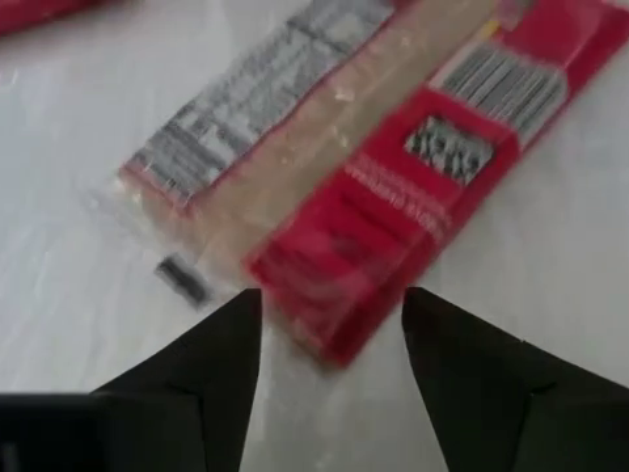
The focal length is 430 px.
- So how far is the spot at pixel [384, 81] from the spot at pixel [320, 283], in centimetres? No need to be exact.
- 7 centimetres.
- So how far is the spot at pixel [100, 112] from the spot at pixel [433, 399], in centimetres? No need to be exact.
- 17 centimetres.
- So how far is the spot at pixel [440, 432] from the spot at pixel [396, 240], in centimetres? No need to be exact.
- 5 centimetres.
- How far does the spot at pixel [440, 432] lie from the point of view of this shot, in centimetres? No need to be exact.
- 9 centimetres.
- Pick the nearer of the spot at pixel [100, 112] and the spot at pixel [396, 240].
- The spot at pixel [396, 240].
- For this image, determine the depth of the spot at pixel [433, 399]. Measure in centimetres. No need to be exact.
- 9 centimetres.
- Range to the spot at pixel [320, 283], in centimetres? No need to be exact.
- 12 centimetres.
- the camera and the spot at pixel [97, 383] less than 8 centimetres apart?
- Nope.
